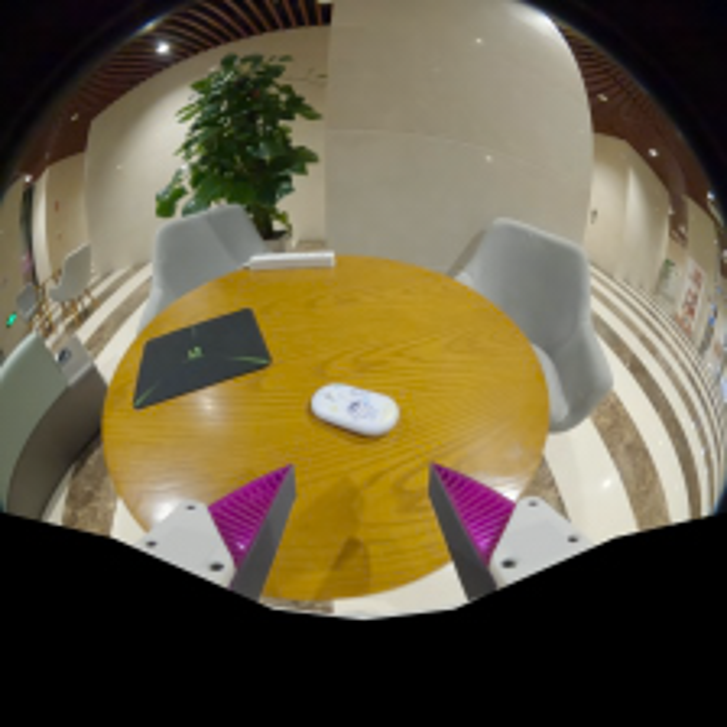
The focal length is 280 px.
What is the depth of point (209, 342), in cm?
45.3
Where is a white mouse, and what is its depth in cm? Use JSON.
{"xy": [348, 407], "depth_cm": 32.8}
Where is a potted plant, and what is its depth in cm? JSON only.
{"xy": [238, 147], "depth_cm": 112.8}
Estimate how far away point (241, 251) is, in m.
1.188
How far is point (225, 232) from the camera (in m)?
1.128
